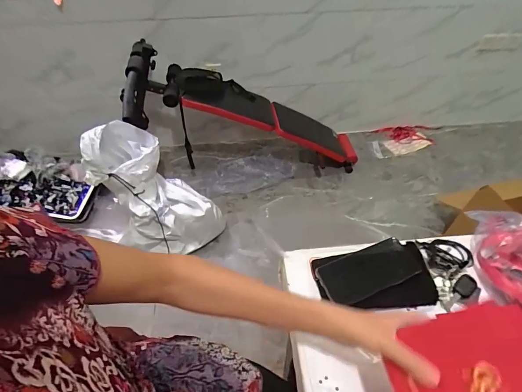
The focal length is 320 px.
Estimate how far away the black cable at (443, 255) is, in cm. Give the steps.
Edge pixels: (416, 245), (472, 257)
Actual size across the line of sight ~ 10.8 cm
Size in the image = sqrt((472 - 416)**2 + (257 - 245)**2) = 57 px
Depth = focal length * actual size / size in the image = 320 * 10.8 / 57 = 60.6 cm
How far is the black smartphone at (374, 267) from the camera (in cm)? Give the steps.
Edge pixels: (325, 292), (410, 254)
Actual size across the line of sight ~ 16.3 cm
Size in the image = sqrt((410 - 325)**2 + (292 - 254)**2) = 93 px
Depth = focal length * actual size / size in the image = 320 * 16.3 / 93 = 56.1 cm
